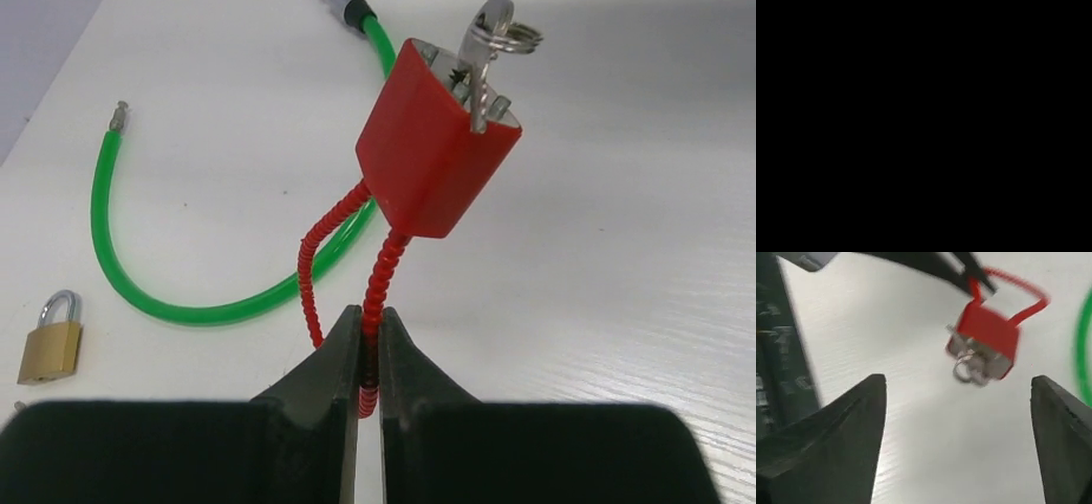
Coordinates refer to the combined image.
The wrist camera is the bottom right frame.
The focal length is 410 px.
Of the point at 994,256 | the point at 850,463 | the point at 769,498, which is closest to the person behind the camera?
the point at 769,498

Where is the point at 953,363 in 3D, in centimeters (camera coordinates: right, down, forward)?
(2.7, -1.3, 36.7)

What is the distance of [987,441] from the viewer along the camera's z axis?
1.170 ft

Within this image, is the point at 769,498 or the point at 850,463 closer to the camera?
the point at 769,498

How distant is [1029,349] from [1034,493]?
125mm

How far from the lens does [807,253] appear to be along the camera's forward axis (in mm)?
125

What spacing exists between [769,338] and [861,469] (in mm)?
293

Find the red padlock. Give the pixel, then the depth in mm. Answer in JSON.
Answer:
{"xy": [984, 341], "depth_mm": 196}

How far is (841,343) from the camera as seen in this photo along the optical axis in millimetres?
369

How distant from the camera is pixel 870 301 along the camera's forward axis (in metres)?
0.374

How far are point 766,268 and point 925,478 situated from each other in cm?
24.3

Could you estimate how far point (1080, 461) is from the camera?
0.306 ft

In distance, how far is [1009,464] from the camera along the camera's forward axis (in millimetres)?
354

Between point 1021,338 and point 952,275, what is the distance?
0.156 metres

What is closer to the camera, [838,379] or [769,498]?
[769,498]

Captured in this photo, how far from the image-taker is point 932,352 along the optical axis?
36.7cm

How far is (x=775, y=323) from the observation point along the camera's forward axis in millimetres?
385

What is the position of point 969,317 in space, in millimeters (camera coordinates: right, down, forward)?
(23, -31, 205)
